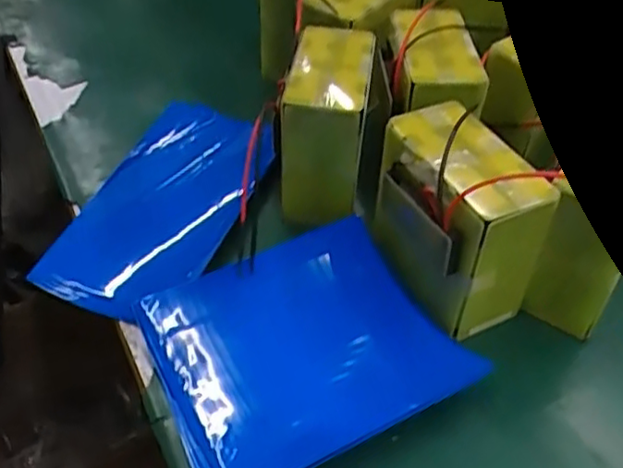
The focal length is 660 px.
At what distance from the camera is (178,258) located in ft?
2.088

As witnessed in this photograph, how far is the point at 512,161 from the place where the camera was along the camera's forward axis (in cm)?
51.1

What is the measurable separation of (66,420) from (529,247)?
93.8 cm

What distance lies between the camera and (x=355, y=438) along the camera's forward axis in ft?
1.505

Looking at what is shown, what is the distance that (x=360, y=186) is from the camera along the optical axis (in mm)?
635

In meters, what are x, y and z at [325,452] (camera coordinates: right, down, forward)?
(0.010, 0.151, 0.455)

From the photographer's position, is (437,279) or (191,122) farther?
(191,122)

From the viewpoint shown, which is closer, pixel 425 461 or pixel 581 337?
pixel 425 461

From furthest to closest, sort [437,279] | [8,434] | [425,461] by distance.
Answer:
[8,434] → [437,279] → [425,461]

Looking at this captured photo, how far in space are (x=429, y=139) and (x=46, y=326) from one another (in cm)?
73.3

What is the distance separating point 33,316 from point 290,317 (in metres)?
0.601

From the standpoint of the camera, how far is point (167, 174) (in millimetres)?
692

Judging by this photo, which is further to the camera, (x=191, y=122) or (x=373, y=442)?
(x=191, y=122)

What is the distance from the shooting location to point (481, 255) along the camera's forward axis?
50.1cm

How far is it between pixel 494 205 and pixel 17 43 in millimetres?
726

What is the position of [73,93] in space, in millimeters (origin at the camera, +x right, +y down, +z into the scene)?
(-303, -178, 840)

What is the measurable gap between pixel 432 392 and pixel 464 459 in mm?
54

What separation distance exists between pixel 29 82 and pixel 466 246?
627 millimetres

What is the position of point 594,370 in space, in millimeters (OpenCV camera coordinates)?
(237, 114, 552)

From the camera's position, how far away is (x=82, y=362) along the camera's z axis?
110.3 cm

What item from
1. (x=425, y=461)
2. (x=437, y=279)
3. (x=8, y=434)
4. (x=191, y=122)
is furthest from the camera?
(x=8, y=434)

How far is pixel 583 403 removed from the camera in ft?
1.727

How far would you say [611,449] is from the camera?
0.499 m
